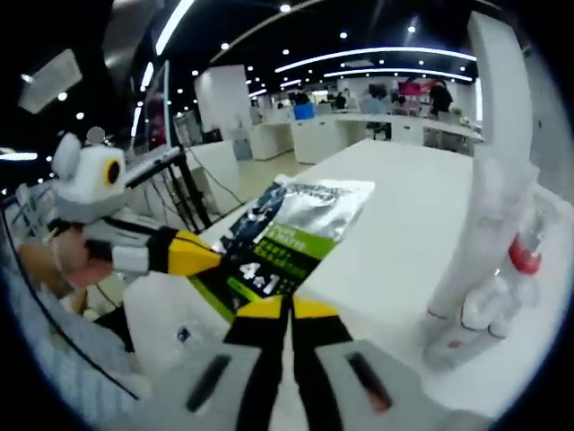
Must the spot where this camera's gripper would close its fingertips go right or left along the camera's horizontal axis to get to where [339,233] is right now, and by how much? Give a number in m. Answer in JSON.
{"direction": "right", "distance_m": 0.027}

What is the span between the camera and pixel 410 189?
1.318ft

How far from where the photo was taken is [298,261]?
13.7cm

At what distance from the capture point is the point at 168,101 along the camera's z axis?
0.325m

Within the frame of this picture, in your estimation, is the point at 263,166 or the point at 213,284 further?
the point at 263,166

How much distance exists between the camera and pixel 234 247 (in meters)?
0.167

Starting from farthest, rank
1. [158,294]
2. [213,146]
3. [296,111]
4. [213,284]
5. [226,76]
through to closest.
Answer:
[226,76]
[296,111]
[213,146]
[158,294]
[213,284]

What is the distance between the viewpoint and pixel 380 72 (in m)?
3.553

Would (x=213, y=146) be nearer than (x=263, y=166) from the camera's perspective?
Yes

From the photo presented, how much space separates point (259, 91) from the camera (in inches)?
192.16

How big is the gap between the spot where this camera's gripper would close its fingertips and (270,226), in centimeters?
6.6

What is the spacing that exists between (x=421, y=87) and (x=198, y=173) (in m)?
4.725

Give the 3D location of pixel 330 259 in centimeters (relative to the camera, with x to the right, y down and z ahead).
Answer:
(6.3, 6.8, 27.0)

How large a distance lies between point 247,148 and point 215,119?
3.346 ft

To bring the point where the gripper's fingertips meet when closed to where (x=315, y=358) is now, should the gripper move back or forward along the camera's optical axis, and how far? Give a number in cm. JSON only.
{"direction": "back", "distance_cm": 7.4}

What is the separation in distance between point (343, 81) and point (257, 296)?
600.0 centimetres

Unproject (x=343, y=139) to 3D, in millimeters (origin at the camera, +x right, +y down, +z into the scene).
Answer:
(824, -1107, 2558)

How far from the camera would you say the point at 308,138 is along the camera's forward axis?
2.725 m

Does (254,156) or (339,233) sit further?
(254,156)

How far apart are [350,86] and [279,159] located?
3403 mm

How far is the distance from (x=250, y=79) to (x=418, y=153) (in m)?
5.877

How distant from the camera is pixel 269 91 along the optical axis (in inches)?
193.65

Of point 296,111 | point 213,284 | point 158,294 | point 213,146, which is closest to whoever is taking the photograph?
point 213,284

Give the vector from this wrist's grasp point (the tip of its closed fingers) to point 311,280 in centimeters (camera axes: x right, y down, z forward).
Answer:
(2.0, 3.5, 11.6)

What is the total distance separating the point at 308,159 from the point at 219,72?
3.027 meters

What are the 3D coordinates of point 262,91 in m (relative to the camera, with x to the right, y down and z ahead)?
(-0.813, -3.821, 4.906)

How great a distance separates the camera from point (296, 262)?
13.7 cm
